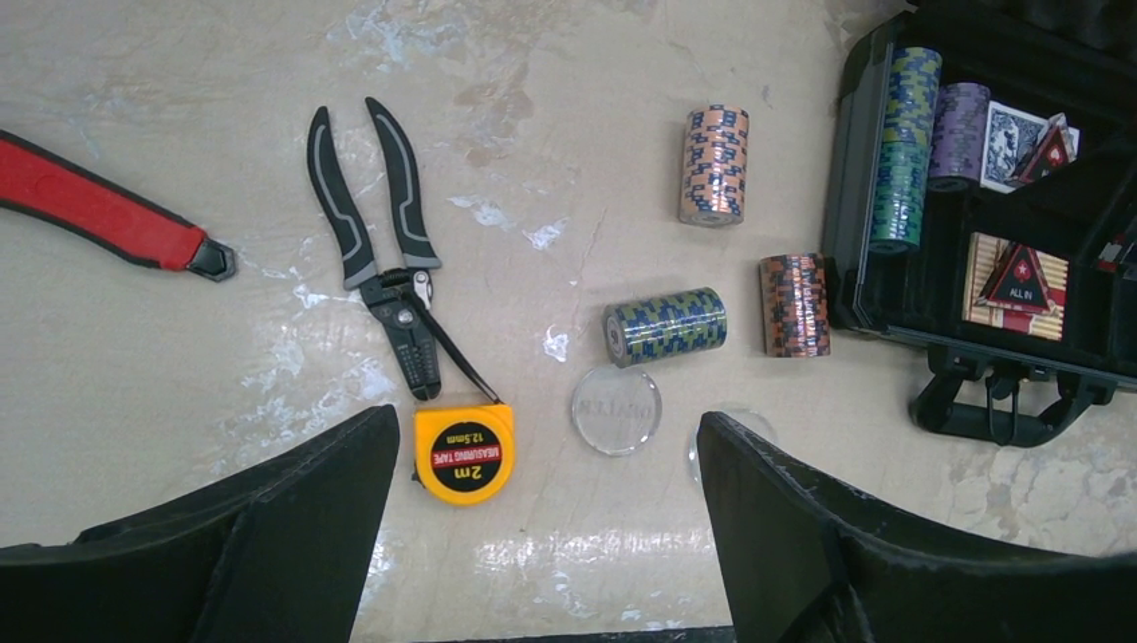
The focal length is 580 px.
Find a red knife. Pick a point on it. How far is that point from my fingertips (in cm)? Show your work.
Where the fingertips would meet: at (547, 420), depth ≈ 14.8 cm
Red knife: at (48, 188), depth ≈ 28.3 cm
Forward = object depth − fingertip depth = 28.3 − 14.8 = 13.5 cm
Right of the fingertips ≈ -25.3 cm
Down from the fingertips ≈ -9.2 cm
Straight-line distance = √(forward² + right² + down²) = √(13.5² + (-25.3)² + (-9.2)²) = 30.1 cm
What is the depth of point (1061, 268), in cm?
43.4
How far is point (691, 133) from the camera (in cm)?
36.9
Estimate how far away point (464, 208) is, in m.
0.353
